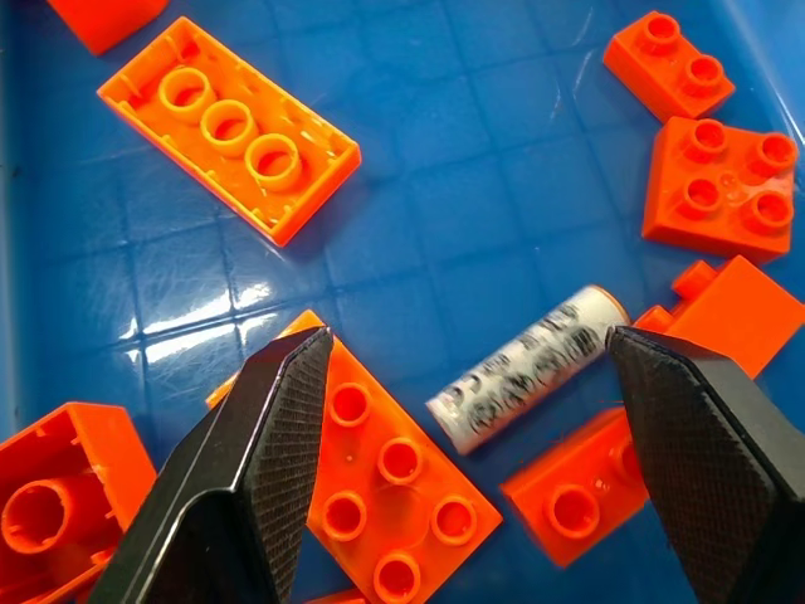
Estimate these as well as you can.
Dragging the mouse pointer from the battery at pixel <527, 368> to the bricks in this image, which way would it move, right or left? -> left
If the image were rotated 180 degrees in its own plane, which side of the battery at pixel <527, 368> would the bricks be on, left or right? -> right
A curtain is raised over the photo from its bottom edge. Which of the bricks or the battery at pixel <527, 368> gets covered first? -> the bricks
